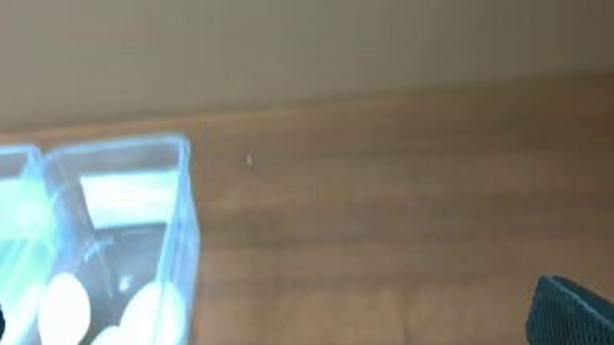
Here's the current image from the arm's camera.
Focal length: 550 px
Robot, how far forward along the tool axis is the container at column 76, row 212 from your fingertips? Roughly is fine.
~0.34 m
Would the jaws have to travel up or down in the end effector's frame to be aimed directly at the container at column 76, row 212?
down
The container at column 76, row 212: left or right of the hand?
left
